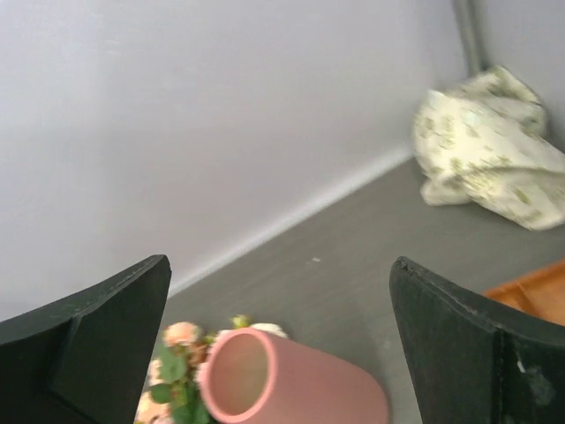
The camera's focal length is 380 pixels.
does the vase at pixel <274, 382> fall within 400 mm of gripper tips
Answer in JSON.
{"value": true}
